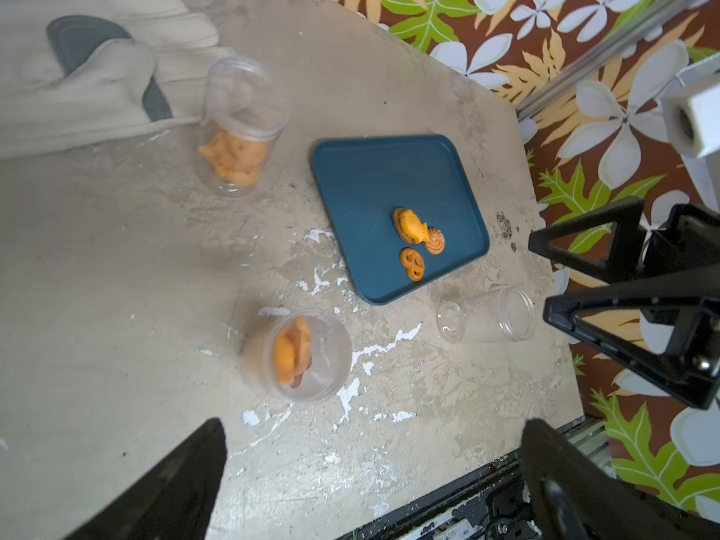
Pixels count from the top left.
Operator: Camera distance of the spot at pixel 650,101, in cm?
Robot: 58.0cm or so.
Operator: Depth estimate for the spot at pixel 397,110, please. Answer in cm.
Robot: 51.6cm from the camera.
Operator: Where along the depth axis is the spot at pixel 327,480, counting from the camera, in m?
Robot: The depth is 0.325m.
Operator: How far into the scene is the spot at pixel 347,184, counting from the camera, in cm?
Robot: Maybe 42.2cm.
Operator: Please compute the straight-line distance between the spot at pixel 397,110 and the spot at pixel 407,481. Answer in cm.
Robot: approx 52.2cm
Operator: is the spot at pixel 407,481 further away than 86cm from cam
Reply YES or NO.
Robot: NO
